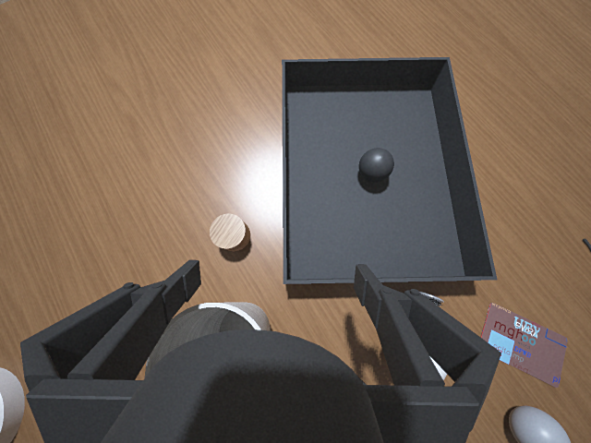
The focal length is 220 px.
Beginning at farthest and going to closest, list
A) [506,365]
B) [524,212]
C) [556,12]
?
[556,12] → [524,212] → [506,365]

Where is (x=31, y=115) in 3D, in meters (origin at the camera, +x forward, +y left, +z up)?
(0.310, 0.365, 0.146)

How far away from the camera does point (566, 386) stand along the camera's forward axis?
236 millimetres

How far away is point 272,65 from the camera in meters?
0.33

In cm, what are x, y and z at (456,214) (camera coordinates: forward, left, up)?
(27.0, -19.4, 0.8)

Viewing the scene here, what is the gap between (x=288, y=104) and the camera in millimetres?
310

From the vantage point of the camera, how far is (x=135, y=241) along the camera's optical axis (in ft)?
0.89

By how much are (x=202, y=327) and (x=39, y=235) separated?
248 mm

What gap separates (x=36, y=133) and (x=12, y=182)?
7.2cm

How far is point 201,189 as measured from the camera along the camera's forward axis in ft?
0.94

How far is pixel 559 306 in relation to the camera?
0.25 m

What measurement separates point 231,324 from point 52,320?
0.20m

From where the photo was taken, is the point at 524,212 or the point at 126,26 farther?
the point at 126,26

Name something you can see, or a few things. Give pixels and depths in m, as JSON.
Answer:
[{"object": "tray", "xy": [396, 209], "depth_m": 0.276}, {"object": "cylinder", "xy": [230, 233], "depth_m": 0.242}, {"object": "ball", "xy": [376, 164], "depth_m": 0.249}, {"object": "card", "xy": [525, 344], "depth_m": 0.244}]

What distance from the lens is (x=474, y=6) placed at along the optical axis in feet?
1.16

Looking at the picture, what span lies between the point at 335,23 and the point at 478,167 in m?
0.30

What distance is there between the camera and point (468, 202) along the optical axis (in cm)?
25.1

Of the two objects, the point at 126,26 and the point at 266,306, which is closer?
the point at 266,306
